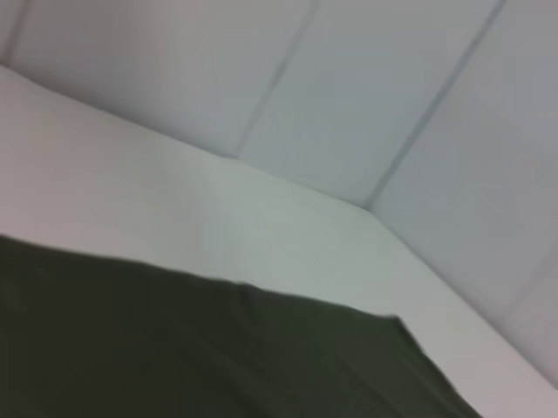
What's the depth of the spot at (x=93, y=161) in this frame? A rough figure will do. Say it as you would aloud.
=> Sixty-five centimetres
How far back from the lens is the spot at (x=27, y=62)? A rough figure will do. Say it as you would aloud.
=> Seventy-six centimetres
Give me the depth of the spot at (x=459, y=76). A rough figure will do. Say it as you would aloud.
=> One hundred twelve centimetres
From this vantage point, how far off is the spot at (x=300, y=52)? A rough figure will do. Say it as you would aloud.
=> Ninety-three centimetres
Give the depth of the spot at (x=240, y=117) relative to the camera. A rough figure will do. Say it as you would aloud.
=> Ninety-four centimetres
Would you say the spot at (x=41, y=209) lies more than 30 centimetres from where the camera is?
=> Yes
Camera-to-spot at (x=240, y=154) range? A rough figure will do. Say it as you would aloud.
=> Ninety-eight centimetres
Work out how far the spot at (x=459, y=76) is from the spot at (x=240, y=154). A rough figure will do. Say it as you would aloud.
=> Fifty centimetres
